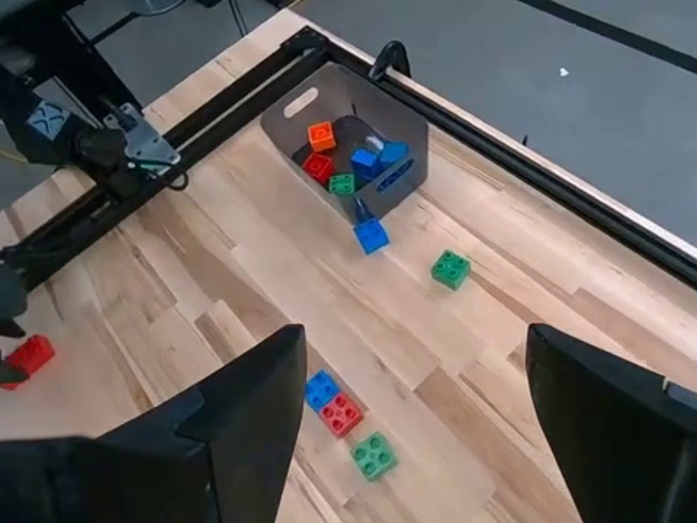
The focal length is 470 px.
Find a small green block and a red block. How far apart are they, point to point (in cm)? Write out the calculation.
Small green block: pixel (375, 458), depth ≈ 44.2 cm
Red block: pixel (340, 413), depth ≈ 47.1 cm
Gap in the image plane ≈ 4.8 cm
Depth gap = 47.1 − 44.2 = 2.9 cm
Distance = √(gap in the image plane² + depth gap²) = √(4.8² + 2.9²) = 5.6 cm
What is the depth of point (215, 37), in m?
2.29
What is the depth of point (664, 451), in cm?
6.2
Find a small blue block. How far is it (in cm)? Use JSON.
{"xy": [324, 390], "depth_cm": 48.3}
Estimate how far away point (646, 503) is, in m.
0.07
